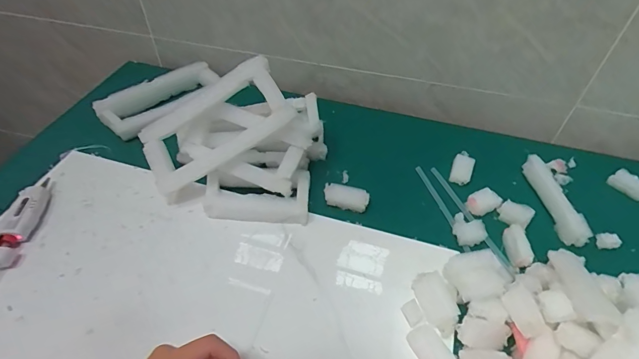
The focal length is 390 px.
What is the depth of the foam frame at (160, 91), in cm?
66.5
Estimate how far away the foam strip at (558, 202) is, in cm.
56.1
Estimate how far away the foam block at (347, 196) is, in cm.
54.6
